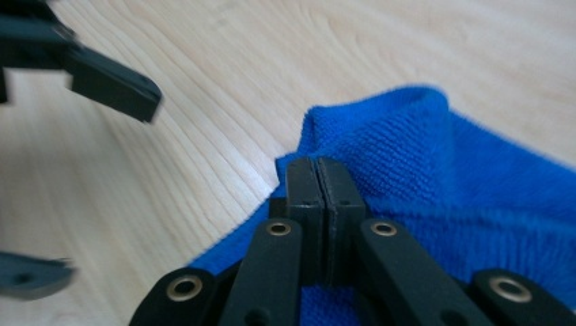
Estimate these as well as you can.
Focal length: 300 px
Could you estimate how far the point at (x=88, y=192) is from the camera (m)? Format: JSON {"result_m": 0.166}
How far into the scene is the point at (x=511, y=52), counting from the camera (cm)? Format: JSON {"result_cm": 19.3}
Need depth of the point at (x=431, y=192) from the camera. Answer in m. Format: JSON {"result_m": 0.096}
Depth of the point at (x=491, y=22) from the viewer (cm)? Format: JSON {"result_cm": 21.2}
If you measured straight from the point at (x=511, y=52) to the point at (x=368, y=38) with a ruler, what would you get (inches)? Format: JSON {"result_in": 3.7}
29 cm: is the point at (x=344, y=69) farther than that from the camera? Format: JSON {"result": false}
